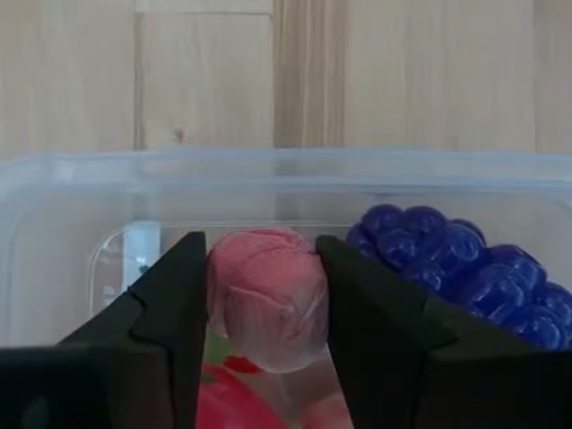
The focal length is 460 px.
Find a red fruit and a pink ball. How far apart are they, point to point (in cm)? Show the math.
Red fruit: at (234, 409), depth ~ 11.6 cm
Pink ball: at (266, 272), depth ~ 9.1 cm
Offset in the image plane ~ 4.1 cm
Depth offset = 11.6 - 9.1 = 2.5 cm
Total distance = sqrt(offset in the image plane**2 + depth offset**2) = sqrt(4.1**2 + 2.5**2) = 4.8 cm
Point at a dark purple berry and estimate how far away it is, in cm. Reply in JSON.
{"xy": [504, 254], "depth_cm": 12.0}
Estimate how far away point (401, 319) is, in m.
0.07
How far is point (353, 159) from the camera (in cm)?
10.4
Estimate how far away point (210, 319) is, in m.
0.10
